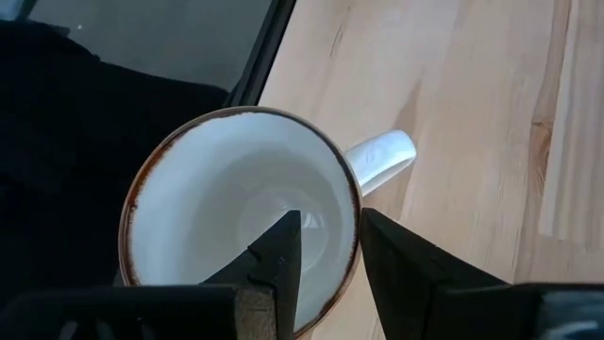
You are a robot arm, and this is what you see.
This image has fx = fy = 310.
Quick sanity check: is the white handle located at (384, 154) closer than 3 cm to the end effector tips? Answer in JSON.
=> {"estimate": false}
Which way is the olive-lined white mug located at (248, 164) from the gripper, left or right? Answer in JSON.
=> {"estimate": "left"}
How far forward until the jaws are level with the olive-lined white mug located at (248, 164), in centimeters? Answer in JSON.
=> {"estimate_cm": 3.3}
